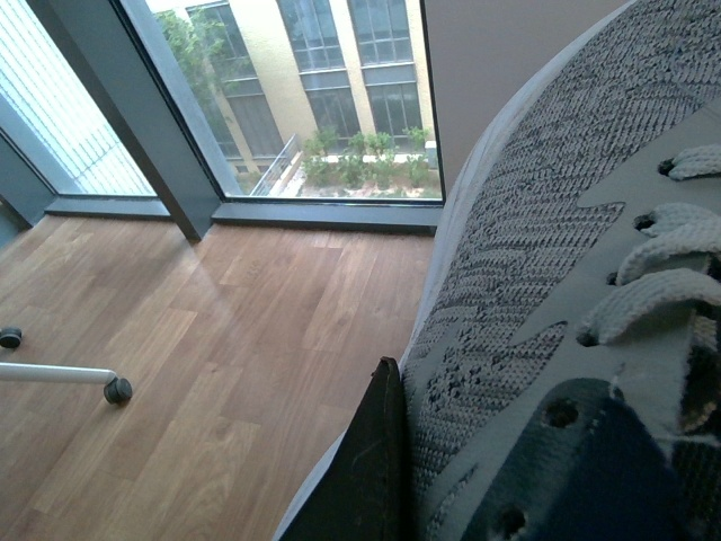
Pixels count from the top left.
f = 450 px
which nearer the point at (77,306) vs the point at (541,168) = point at (541,168)
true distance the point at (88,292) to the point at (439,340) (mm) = 1438
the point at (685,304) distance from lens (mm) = 62
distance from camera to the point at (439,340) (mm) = 88
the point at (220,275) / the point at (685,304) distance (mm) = 1223
